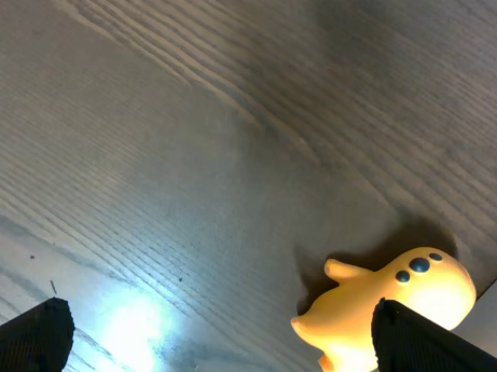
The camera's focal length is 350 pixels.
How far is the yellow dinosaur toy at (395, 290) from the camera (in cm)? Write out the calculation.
Physical span ≈ 13.0 cm
Endpoints: (303, 339), (455, 260)
Span in pixels = √((455 - 303)² + (339 - 260)²) = 171 px
Distance from the camera = focal length × physical span / span in pixels = 350 × 13.0 / 171 = 26.6 cm
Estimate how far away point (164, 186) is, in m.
0.32
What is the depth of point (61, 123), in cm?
32.0
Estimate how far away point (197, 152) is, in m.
0.32
